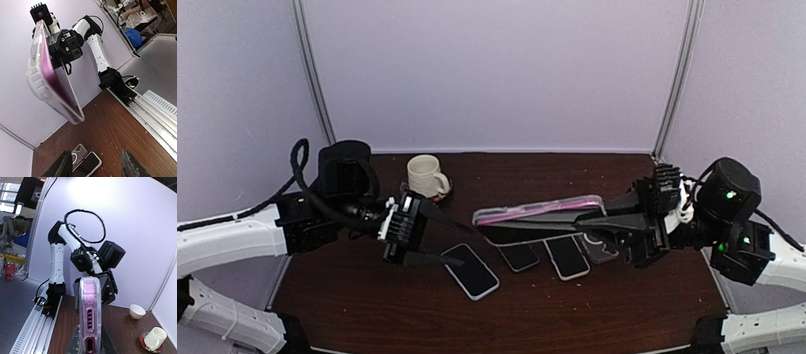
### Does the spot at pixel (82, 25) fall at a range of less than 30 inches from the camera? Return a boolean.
true

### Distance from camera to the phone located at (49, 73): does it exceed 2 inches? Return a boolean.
true

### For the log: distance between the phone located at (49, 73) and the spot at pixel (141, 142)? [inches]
15.2 inches

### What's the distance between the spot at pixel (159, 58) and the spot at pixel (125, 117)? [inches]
14.9 inches

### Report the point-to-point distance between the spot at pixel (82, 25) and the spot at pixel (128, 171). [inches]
21.3 inches

